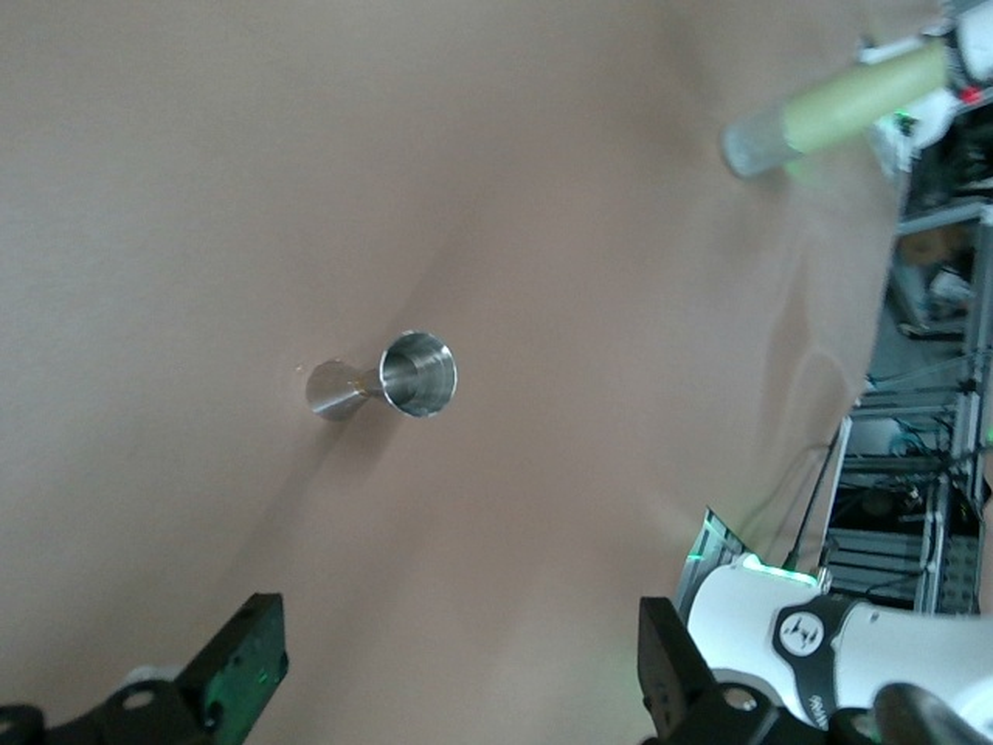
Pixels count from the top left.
Q1. The green sleeve — how wide is it in reality? Answer in centimetres.
A1. 6 centimeters

Q2. Which of the green sleeve or the steel jigger is the shorter distance from the camera?
A2. the steel jigger

